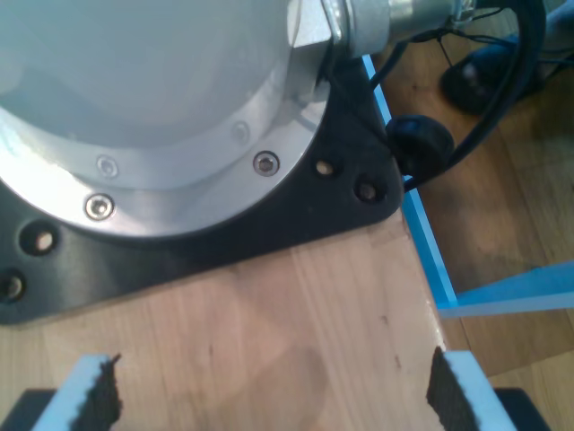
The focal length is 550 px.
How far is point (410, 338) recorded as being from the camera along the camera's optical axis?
189 millimetres

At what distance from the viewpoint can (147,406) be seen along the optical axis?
177 mm

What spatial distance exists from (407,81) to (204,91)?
109.9 centimetres

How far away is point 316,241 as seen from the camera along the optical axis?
0.192 m

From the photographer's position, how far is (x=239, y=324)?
0.185 m

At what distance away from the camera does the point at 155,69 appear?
8.3cm

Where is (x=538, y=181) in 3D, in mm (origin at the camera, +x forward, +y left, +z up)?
(1077, -489, 74)

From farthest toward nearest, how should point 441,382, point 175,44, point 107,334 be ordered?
point 107,334, point 441,382, point 175,44

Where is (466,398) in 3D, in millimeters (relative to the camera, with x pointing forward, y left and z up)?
(105, -34, -34)

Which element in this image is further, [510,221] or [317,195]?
[510,221]

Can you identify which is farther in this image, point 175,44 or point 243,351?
point 243,351

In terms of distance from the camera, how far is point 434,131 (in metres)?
0.193

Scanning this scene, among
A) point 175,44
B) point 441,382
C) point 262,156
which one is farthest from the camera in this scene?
point 262,156

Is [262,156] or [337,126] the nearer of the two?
[262,156]

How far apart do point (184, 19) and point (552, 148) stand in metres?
1.158

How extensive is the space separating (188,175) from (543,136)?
3.650 ft

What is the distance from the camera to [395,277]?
192mm

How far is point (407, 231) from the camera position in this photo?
0.197 meters

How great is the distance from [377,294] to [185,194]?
0.266 ft

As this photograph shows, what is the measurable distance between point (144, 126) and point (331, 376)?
117 millimetres

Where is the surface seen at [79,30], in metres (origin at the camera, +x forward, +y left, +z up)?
(0.070, 0.026, 0.024)

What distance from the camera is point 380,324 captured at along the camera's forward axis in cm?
18.9

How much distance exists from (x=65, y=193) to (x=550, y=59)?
44.98 inches
